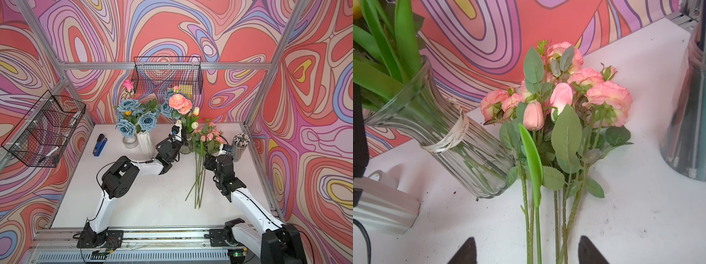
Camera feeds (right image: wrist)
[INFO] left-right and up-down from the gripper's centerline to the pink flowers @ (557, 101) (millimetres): right by 45, then up by 25
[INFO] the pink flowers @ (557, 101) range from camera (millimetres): 284
